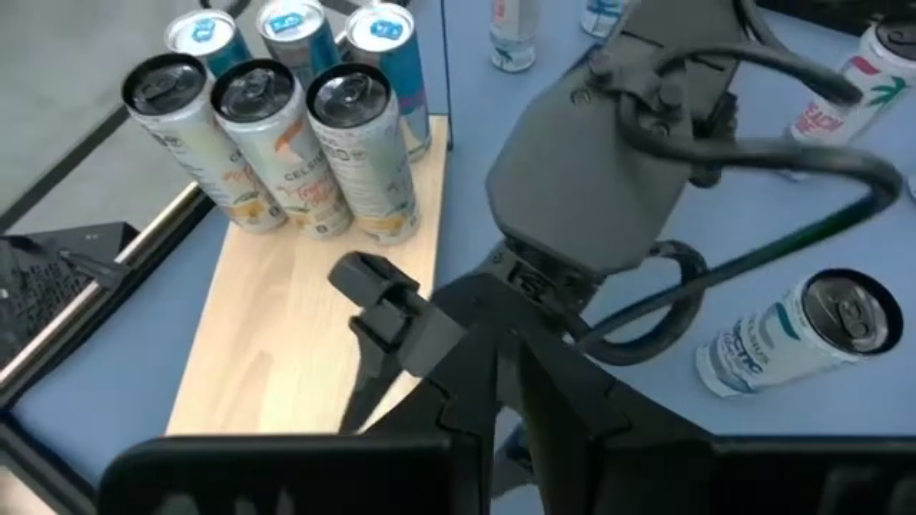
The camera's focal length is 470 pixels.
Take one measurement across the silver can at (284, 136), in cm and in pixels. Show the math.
True size ≈ 15.6 cm
Edges: (234, 68), (348, 224)
Size in the image = √((348 − 234)² + (224 − 68)²) = 193 px
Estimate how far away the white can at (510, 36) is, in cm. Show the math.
True size ≈ 5.1 cm
Edges: (491, 36), (534, 36)
Size in the image = 534 − 491 = 43 px
Depth = focal length × true size / size in the image = 470 × 5.1 / 43 = 55.7 cm
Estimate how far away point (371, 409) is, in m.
0.285
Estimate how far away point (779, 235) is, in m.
0.464
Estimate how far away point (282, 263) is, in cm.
42.0
